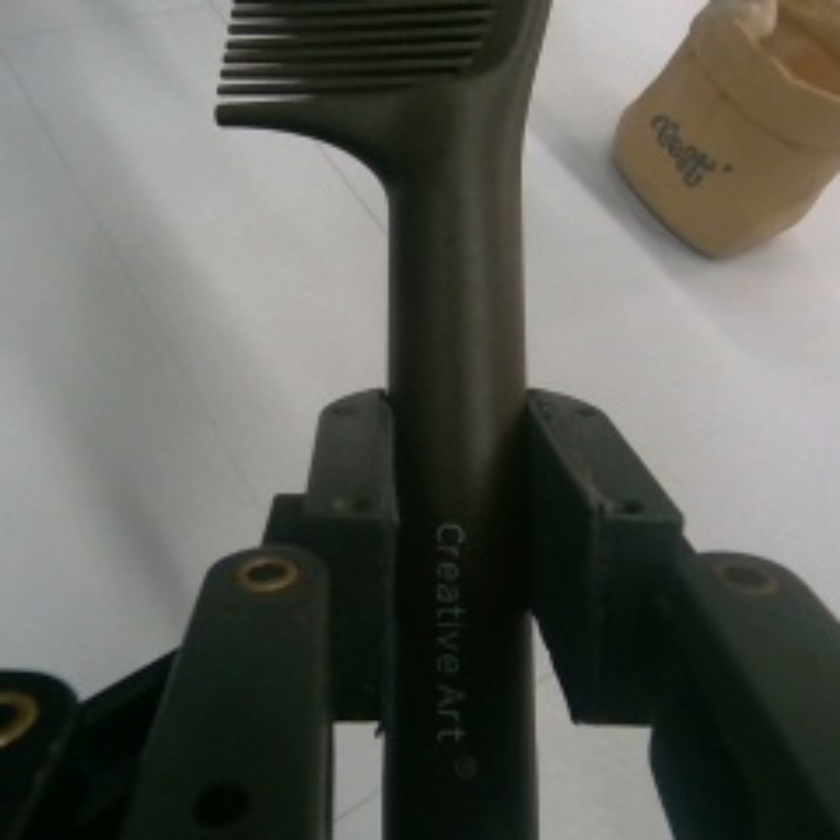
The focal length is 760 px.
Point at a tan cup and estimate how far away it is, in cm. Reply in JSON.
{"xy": [761, 110], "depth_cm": 26.0}
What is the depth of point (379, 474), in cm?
7.8
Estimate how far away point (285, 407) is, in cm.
23.7
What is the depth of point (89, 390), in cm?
22.7
